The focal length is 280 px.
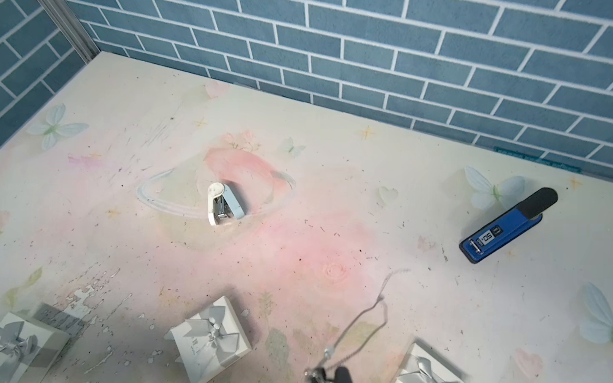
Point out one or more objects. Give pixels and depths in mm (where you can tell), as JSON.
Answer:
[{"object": "blue stapler", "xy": [504, 225], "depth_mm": 419}, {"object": "thin silver necklace", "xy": [329, 351]}, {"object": "mat", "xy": [117, 271], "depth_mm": 449}, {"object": "small white staple remover", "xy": [223, 206], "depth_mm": 482}]

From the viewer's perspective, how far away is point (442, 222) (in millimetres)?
470

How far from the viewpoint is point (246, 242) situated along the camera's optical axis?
466 mm

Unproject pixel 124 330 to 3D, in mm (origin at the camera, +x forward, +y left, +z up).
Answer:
(403, 254, -183)

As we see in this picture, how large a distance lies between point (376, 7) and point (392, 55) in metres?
0.076

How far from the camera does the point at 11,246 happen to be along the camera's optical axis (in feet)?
1.574

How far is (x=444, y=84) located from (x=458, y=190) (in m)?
0.174

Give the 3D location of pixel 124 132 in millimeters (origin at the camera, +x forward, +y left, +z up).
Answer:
(602, 360, 107)

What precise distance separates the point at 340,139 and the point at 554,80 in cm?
34.2

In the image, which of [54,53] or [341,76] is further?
[54,53]

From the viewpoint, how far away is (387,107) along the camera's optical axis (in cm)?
58.0

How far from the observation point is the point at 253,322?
0.400 m

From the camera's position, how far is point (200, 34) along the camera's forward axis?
620mm

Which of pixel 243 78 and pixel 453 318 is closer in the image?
pixel 453 318

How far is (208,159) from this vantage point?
21.96 inches

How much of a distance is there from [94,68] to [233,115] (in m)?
0.366

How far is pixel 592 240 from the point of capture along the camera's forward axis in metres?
0.443

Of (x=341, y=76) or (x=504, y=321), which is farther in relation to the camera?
(x=341, y=76)
